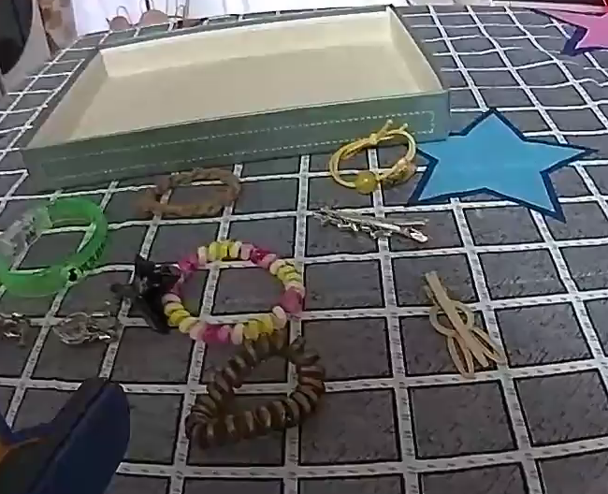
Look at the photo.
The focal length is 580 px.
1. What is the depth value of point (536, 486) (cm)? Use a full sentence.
From the lens, point (536, 486) is about 17.9 centimeters away.
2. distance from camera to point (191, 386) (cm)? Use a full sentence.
Point (191, 386) has a depth from the camera of 23.5 centimeters.
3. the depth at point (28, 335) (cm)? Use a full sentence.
Along the camera's viewing axis, point (28, 335) is 26.7 centimeters out.
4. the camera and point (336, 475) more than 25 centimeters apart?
no
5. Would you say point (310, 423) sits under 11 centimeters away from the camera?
no
